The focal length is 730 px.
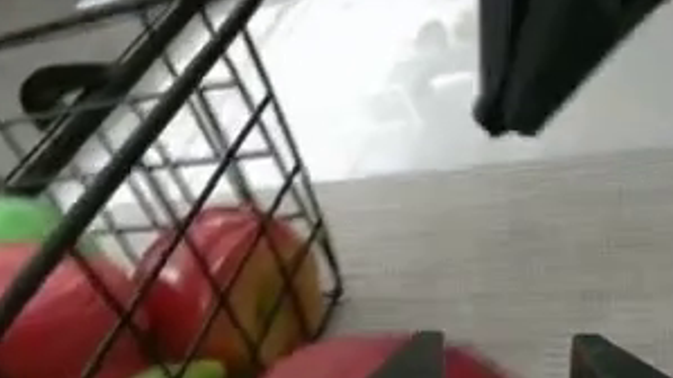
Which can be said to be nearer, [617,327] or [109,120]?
[617,327]

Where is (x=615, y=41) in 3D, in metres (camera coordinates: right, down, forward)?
(0.072, -0.038, 0.183)

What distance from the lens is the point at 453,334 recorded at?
0.832ft

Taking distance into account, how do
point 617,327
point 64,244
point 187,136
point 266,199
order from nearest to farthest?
point 64,244, point 617,327, point 266,199, point 187,136

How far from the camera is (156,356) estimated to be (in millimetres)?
221

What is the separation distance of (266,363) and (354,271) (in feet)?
0.209

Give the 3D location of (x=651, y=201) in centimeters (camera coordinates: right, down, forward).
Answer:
(11.7, 0.4, 25.8)

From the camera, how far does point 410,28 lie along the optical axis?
447 millimetres

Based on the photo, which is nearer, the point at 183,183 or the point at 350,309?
the point at 350,309

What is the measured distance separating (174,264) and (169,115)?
72mm

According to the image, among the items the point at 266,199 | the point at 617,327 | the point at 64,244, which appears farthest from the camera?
the point at 266,199

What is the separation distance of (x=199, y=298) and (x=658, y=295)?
0.492 ft

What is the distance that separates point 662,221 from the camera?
0.815ft

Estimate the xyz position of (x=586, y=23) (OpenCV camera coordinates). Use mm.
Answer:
(61, -41, 175)

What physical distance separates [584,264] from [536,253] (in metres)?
0.020

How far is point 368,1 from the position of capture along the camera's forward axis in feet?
1.643

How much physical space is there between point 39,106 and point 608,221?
42.6 centimetres

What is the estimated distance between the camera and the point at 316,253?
316 mm

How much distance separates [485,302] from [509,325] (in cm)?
1.5

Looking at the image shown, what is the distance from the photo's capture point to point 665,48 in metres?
0.323

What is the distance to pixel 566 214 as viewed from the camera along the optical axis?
10.74 inches

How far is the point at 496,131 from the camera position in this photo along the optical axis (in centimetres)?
18.2

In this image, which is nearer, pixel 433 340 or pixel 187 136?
pixel 433 340
